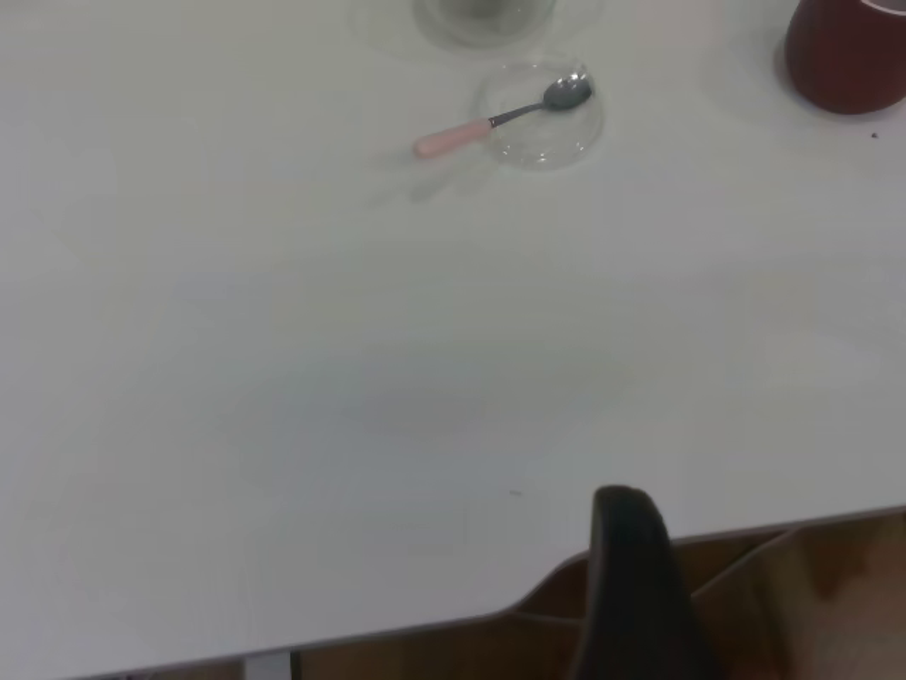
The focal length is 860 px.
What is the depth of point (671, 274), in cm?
52.6
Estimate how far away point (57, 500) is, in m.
0.47
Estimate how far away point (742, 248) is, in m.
0.53
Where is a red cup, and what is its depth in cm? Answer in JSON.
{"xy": [844, 43], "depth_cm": 52.8}
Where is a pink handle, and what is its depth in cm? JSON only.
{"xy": [429, 148], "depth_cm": 56.3}
